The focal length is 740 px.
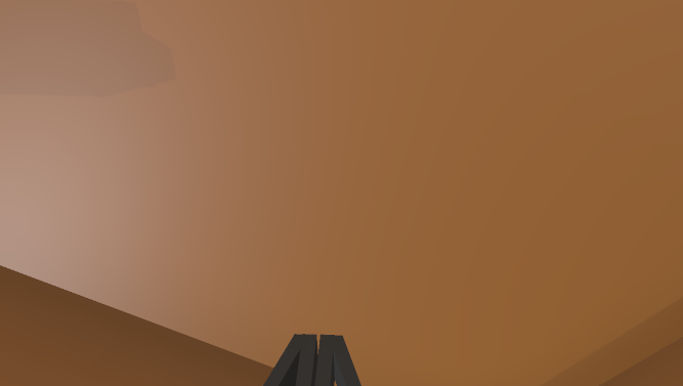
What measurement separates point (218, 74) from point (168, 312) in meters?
0.11

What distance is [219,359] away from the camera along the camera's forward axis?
0.27 m

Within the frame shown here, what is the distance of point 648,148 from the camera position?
195 mm

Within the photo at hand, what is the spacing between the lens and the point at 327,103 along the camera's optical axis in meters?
0.19

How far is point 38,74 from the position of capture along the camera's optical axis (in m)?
0.19

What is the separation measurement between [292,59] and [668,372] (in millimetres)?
173

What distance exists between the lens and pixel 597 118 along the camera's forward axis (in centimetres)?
18.9

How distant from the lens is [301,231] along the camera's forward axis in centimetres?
22.6

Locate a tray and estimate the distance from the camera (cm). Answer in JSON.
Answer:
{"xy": [380, 173], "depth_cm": 20.7}

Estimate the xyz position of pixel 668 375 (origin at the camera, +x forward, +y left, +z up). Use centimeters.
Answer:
(25.2, -11.3, -6.3)

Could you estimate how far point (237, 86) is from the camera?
0.19 m

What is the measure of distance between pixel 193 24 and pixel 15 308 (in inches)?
4.73

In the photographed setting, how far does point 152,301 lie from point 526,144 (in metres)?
0.14

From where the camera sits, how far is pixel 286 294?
0.25 m

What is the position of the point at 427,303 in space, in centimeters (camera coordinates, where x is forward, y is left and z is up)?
(24.7, -2.9, -3.7)
